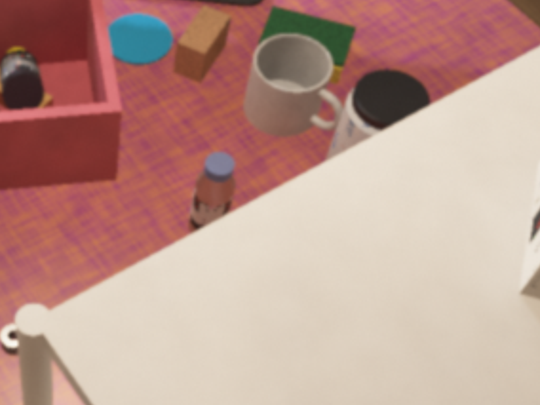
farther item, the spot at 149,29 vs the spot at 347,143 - The spot at 149,29
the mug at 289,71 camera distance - 1289 millimetres
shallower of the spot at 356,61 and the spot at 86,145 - The spot at 86,145
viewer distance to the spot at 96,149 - 1125 millimetres
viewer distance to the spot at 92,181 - 1170 millimetres
